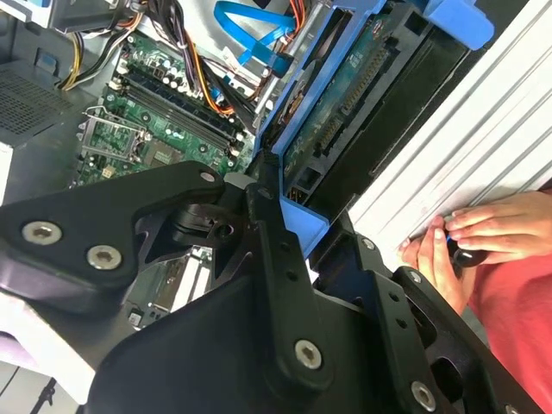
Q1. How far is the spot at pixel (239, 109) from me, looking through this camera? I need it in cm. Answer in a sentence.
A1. From the lens, the spot at pixel (239, 109) is about 33.3 cm away.

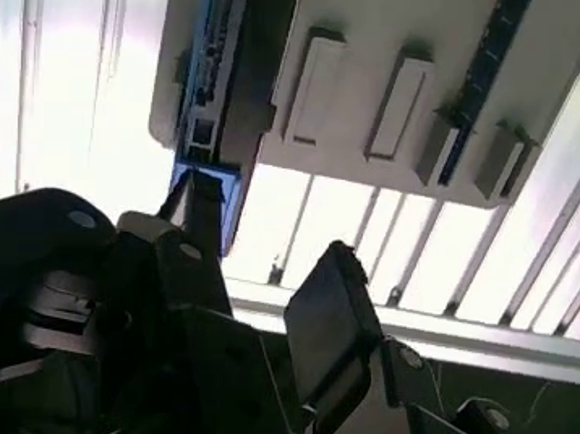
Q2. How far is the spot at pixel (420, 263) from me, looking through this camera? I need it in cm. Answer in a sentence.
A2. From the lens, the spot at pixel (420, 263) is about 41.1 cm away.

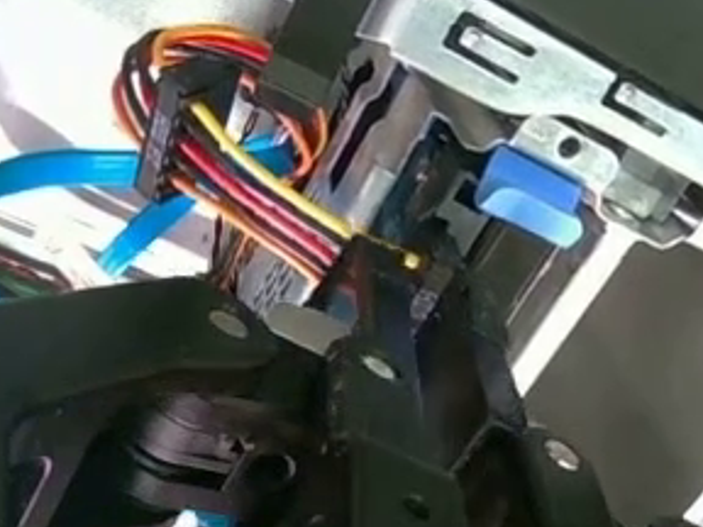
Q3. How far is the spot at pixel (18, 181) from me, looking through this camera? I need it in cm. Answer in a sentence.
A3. From the lens, the spot at pixel (18, 181) is about 18.0 cm away.

